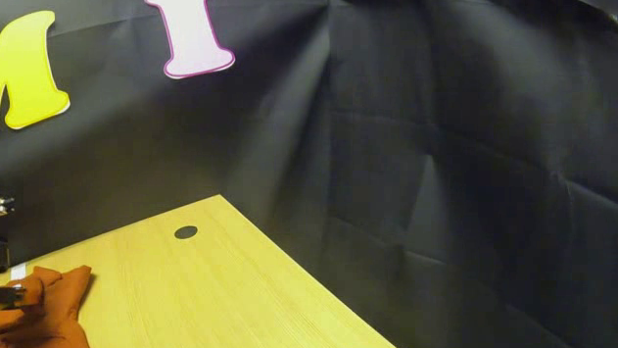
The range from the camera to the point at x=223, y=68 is 72.3 cm.
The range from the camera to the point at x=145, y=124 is 65.2 cm.
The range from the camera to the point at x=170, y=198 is 77.3 cm.
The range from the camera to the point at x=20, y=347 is 27.8 cm.
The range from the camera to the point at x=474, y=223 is 62.8 cm.
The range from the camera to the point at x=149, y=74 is 62.0 cm.
